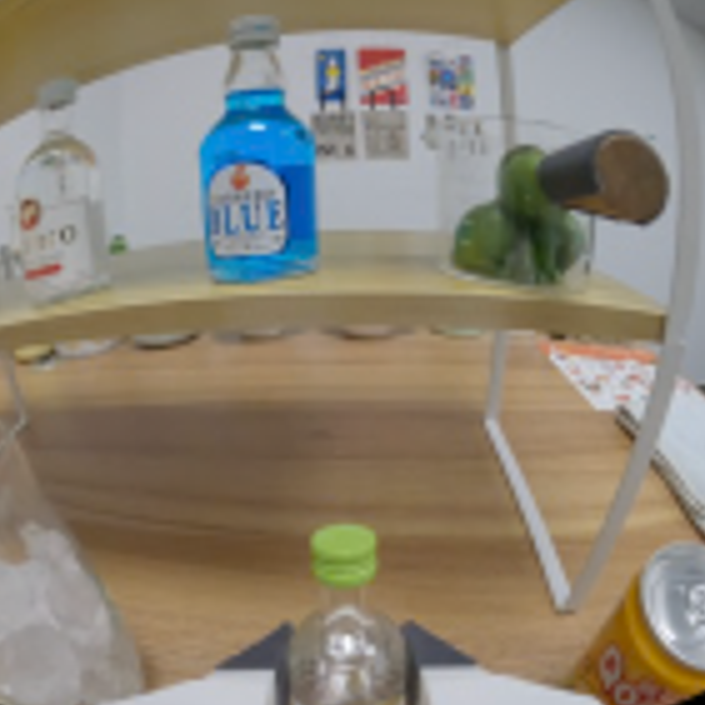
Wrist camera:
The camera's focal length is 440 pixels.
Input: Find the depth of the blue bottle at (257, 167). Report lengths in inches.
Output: about 4.8 inches
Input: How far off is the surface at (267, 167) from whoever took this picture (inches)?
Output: about 4.9 inches
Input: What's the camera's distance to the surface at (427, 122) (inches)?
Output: about 67.0 inches
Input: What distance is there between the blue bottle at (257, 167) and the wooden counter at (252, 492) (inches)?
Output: about 8.7 inches
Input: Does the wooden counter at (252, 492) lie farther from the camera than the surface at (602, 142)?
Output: yes
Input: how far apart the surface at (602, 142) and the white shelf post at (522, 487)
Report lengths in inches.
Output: about 9.9 inches
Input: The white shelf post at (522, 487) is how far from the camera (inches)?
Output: about 10.7 inches
